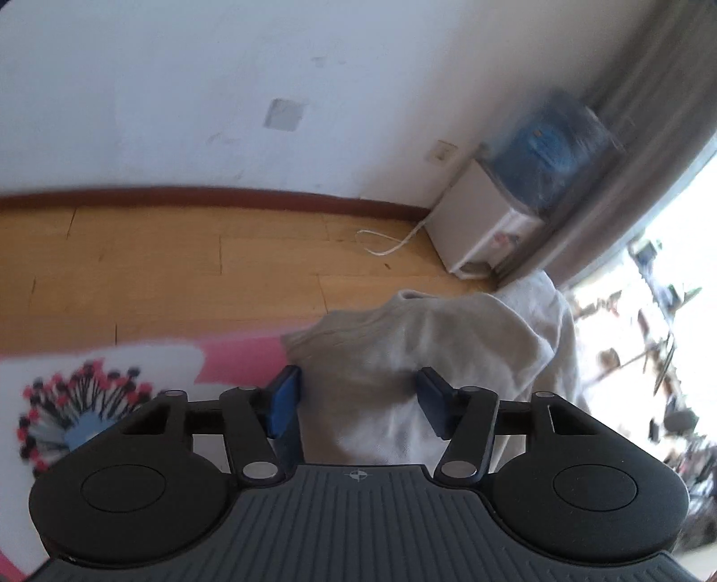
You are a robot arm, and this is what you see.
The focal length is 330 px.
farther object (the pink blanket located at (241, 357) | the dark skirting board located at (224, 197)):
dark skirting board
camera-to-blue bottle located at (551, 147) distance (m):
0.84
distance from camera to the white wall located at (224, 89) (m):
0.63
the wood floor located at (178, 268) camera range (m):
0.77
